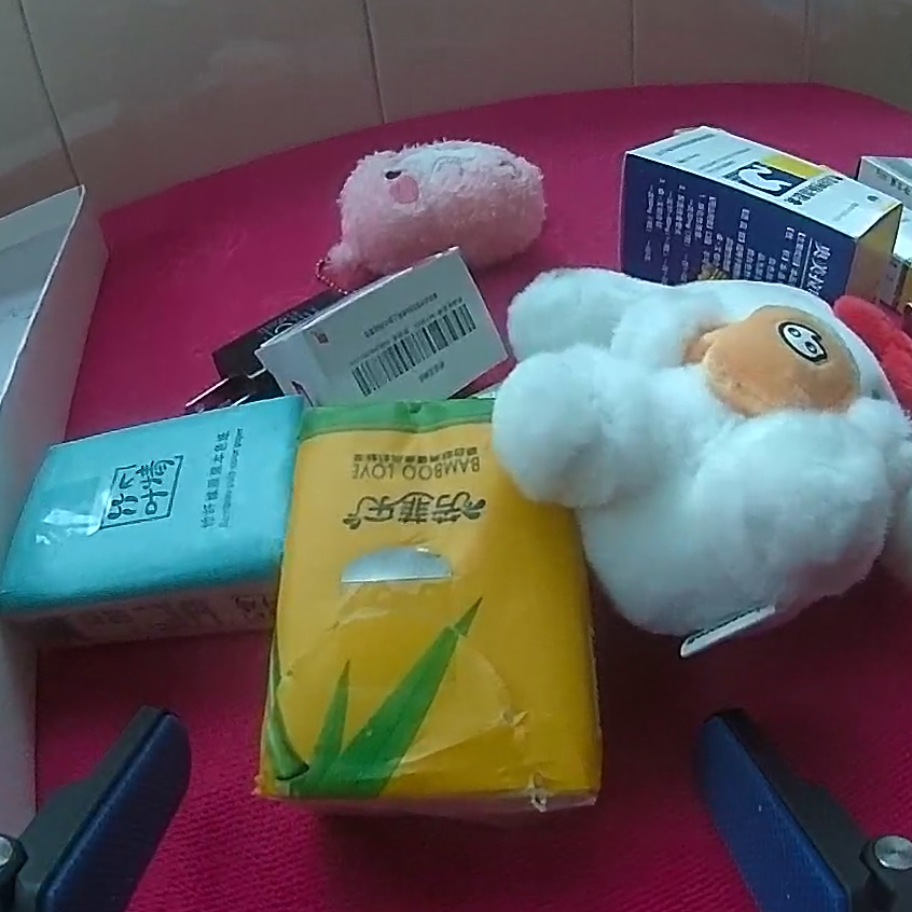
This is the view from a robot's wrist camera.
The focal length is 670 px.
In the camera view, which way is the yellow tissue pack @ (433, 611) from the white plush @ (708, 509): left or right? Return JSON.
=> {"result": "left"}
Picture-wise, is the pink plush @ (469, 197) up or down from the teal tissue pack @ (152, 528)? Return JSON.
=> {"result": "up"}
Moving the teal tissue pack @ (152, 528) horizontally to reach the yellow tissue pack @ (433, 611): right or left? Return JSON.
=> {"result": "right"}
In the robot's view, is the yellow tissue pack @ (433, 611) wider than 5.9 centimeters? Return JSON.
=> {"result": false}
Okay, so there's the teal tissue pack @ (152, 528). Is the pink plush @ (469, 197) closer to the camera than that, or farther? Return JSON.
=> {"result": "farther"}
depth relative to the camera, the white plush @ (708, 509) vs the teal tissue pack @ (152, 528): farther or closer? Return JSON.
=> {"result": "closer"}
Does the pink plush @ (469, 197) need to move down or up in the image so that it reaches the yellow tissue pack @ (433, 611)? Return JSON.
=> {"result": "down"}
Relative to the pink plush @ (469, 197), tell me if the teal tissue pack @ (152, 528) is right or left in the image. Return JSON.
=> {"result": "left"}
